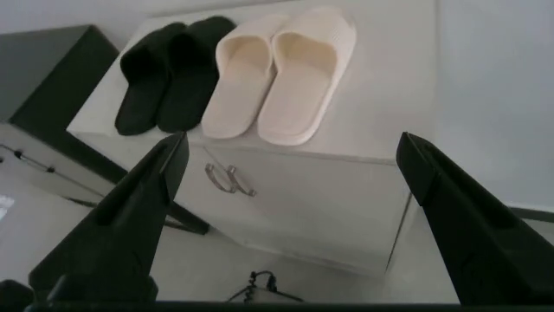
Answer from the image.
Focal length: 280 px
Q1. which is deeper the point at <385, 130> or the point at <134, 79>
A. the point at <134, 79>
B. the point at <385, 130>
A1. A. the point at <134, 79>

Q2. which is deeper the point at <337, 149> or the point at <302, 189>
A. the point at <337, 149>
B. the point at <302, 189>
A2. B. the point at <302, 189>

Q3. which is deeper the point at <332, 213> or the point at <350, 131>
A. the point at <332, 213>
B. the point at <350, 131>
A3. A. the point at <332, 213>

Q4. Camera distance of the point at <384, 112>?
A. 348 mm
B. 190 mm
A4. A. 348 mm

